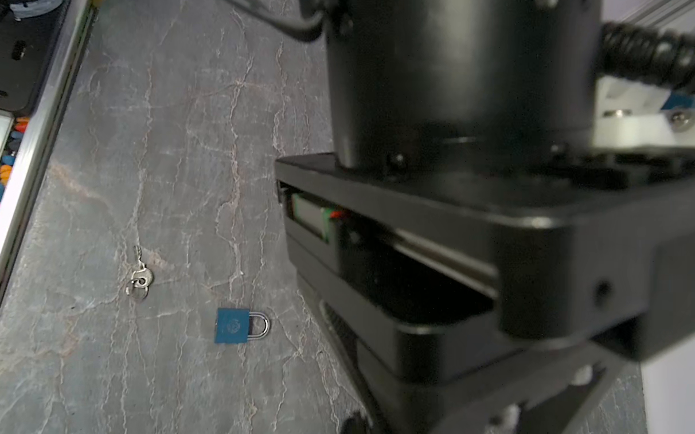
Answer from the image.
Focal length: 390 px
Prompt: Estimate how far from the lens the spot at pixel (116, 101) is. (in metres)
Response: roughly 0.318 metres

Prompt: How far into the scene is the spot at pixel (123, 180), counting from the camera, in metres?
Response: roughly 0.307 metres

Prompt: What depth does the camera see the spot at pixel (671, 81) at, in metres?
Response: roughly 0.068 metres

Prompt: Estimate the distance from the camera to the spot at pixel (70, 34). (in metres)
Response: roughly 0.313 metres

